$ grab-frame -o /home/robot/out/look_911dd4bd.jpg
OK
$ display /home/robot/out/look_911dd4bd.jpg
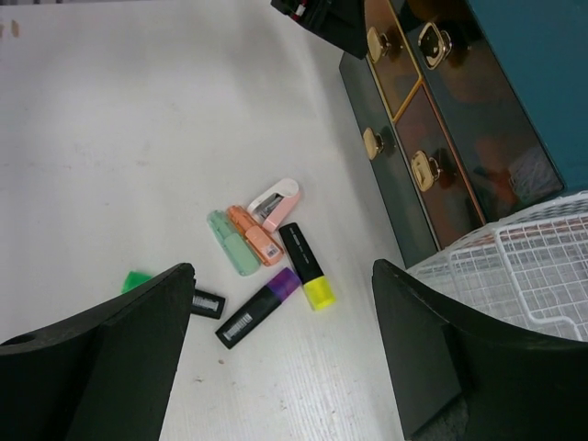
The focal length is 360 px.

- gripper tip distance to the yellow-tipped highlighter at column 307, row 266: 0.261 m.
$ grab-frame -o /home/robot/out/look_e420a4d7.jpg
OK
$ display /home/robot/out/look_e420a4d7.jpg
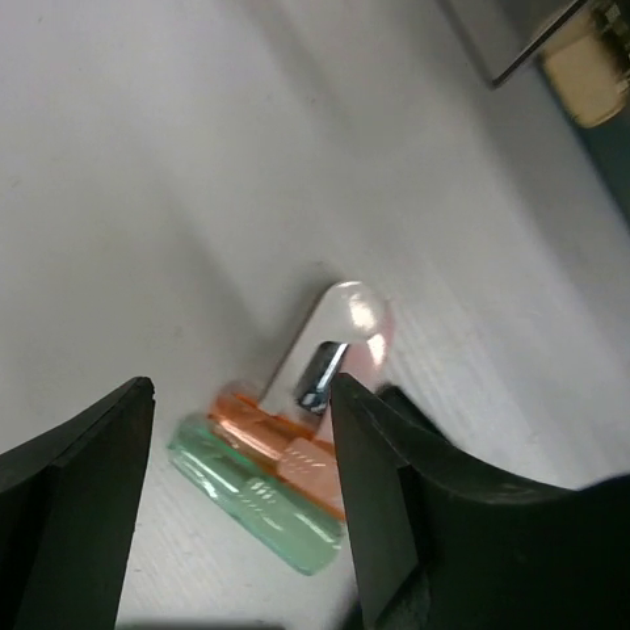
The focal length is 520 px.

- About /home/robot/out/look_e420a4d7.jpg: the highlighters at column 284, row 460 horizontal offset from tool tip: Right 0.015 m.
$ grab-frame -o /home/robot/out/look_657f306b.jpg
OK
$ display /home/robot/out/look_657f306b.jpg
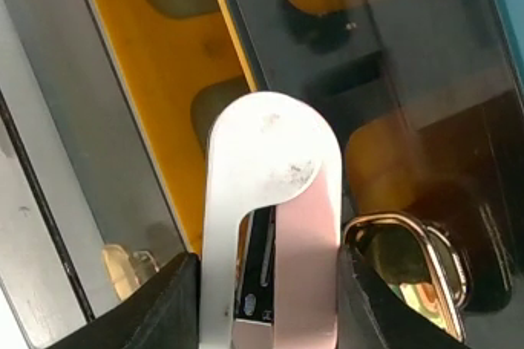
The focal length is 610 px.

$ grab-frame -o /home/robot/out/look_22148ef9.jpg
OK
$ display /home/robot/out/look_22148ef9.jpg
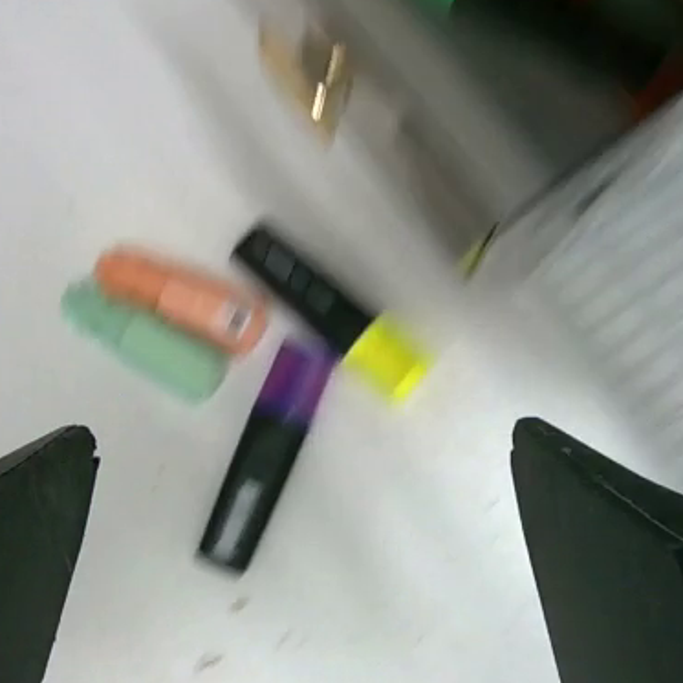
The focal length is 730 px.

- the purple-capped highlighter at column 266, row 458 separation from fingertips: 0.169 m.
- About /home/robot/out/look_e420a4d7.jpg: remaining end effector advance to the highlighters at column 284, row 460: 0.013 m.
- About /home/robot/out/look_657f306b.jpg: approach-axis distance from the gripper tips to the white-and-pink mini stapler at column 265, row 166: 0.010 m.
